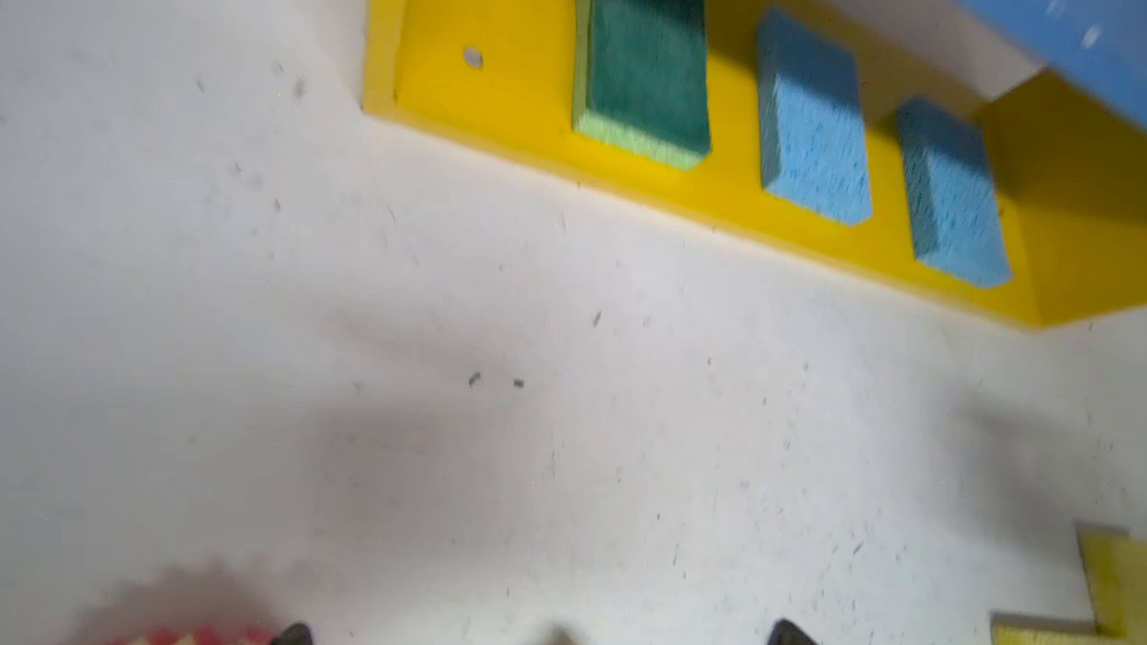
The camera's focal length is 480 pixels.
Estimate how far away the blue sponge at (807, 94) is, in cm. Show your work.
True span ≈ 11.9 cm
Edges: (801, 26), (819, 214)
Span in the image = √((819 - 801)² + (214 - 26)²) = 189 px
Distance from the camera = focal length · true span / span in the image = 480 · 11.9 / 189 = 30.2 cm
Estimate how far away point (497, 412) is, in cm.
20.4
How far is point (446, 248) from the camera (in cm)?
21.1
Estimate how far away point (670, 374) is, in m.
0.242
